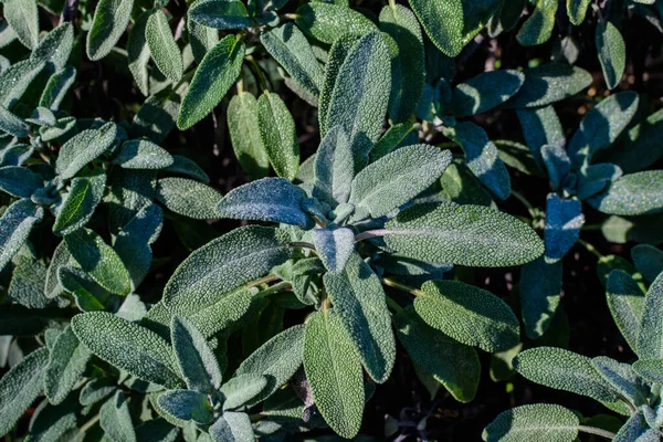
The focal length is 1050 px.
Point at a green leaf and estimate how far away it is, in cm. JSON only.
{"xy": [462, 235], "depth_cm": 38.3}
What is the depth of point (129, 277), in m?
0.441
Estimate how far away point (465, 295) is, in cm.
42.2
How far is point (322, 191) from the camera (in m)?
0.401
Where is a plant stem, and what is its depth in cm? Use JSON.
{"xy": [401, 286], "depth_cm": 43.4}
